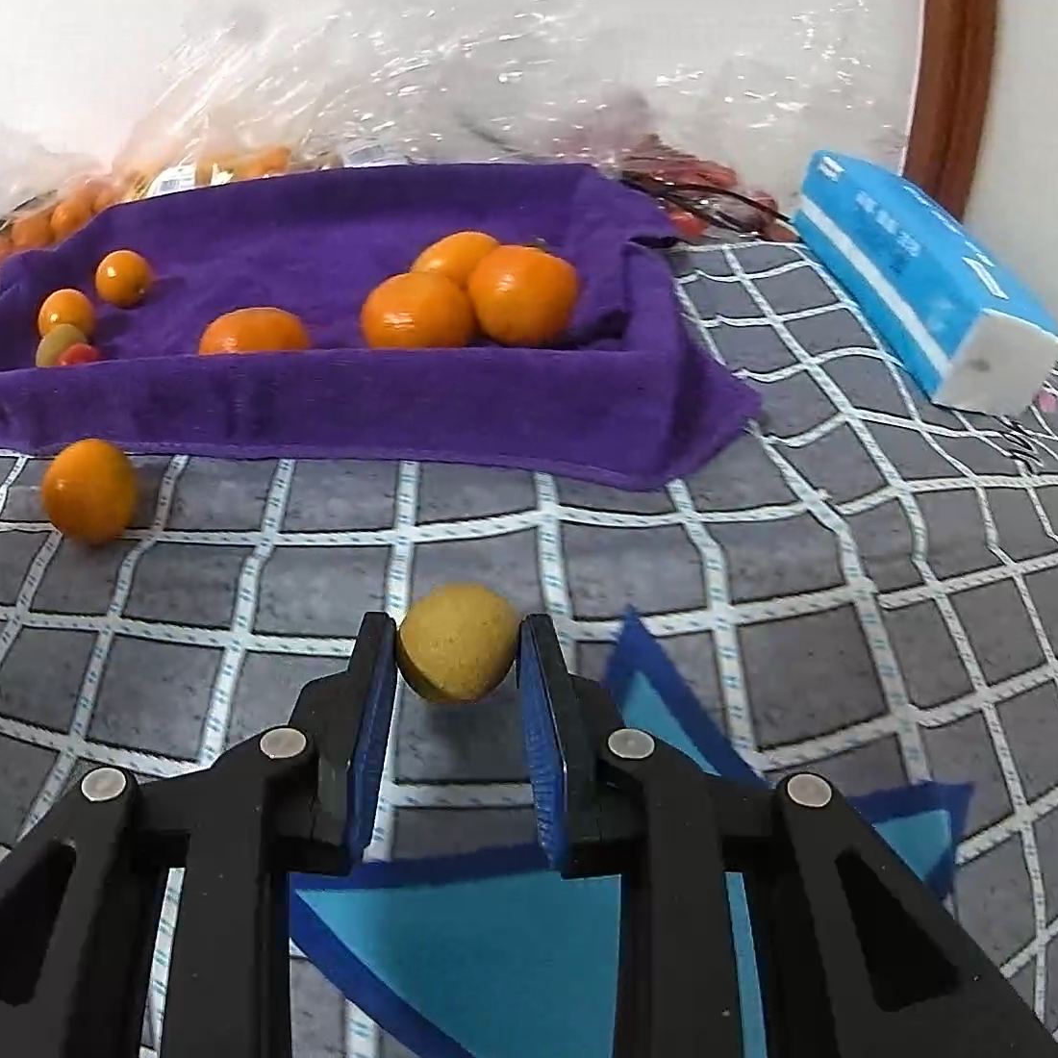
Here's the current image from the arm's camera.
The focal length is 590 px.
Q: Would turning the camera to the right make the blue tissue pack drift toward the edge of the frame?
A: no
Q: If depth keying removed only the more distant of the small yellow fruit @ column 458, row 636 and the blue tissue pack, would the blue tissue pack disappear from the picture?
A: yes
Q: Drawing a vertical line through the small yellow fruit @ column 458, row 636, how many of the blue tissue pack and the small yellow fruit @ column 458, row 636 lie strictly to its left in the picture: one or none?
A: none
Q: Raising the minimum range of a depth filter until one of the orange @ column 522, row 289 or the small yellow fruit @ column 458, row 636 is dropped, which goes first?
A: the small yellow fruit
